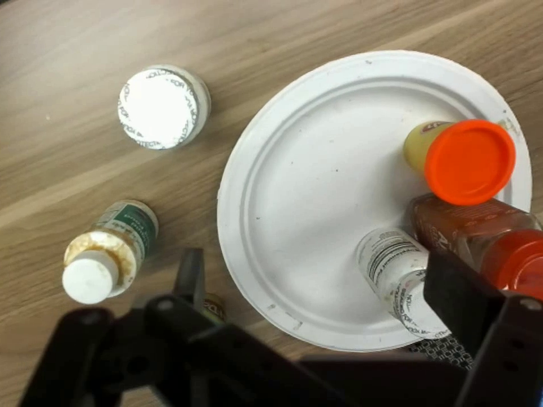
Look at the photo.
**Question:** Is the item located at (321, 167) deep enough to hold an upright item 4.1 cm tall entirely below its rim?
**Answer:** No.

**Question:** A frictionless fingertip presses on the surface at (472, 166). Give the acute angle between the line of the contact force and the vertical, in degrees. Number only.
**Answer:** 1

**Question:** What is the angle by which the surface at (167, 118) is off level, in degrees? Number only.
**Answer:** 1

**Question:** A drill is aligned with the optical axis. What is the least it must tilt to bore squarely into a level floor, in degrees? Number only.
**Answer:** 17

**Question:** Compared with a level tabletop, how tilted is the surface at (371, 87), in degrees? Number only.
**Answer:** 48

